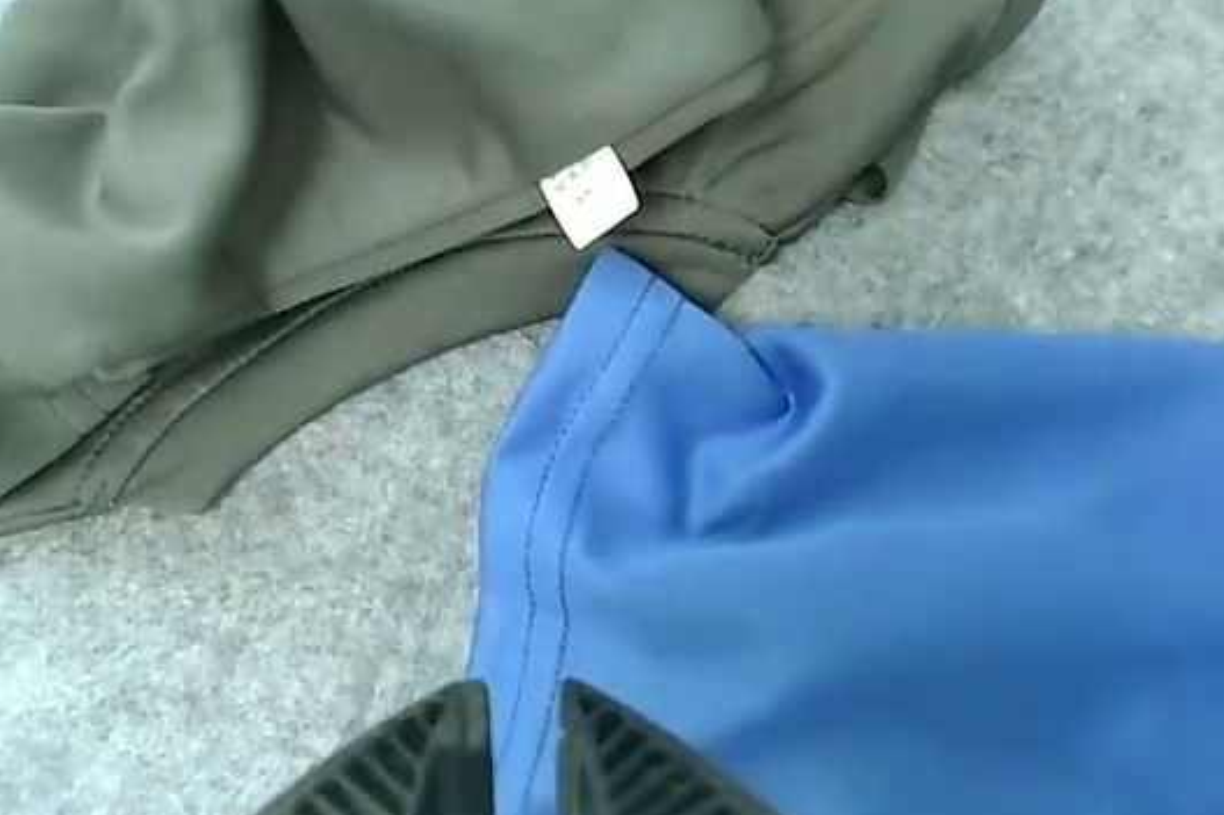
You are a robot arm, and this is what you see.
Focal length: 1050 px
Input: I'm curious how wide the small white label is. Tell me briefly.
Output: The real width of the small white label is roughly 1.4 centimeters.
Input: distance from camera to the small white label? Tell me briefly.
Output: The distance between the lens and the small white label is 17.5 centimeters.
